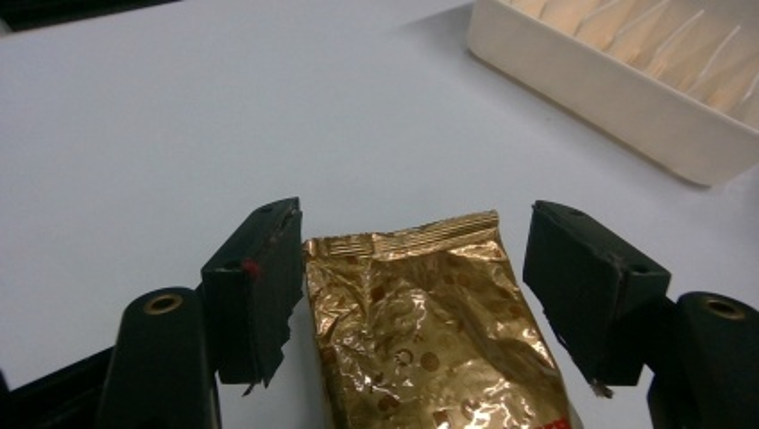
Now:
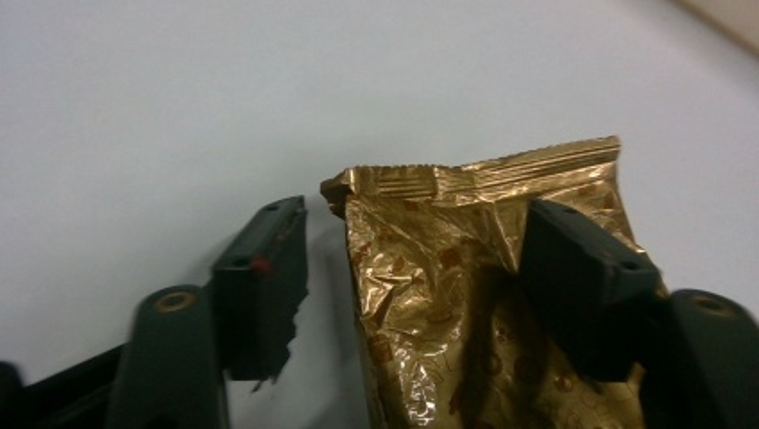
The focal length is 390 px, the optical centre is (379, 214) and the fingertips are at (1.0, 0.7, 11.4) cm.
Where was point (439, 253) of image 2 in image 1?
[370, 292]
